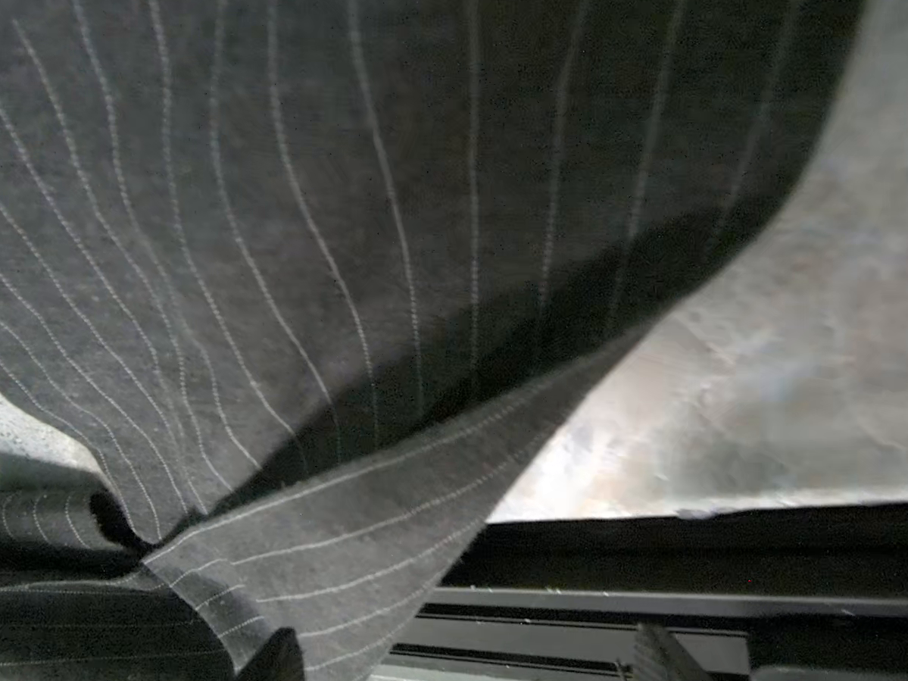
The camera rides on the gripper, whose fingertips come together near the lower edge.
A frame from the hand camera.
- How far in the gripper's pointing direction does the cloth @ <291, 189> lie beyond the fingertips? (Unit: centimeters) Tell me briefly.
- Approximately 1.6 cm.
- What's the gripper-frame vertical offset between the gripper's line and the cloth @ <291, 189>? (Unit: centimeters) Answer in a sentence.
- Go 7.5 cm up.
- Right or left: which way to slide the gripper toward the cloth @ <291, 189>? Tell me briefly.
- Should be left.
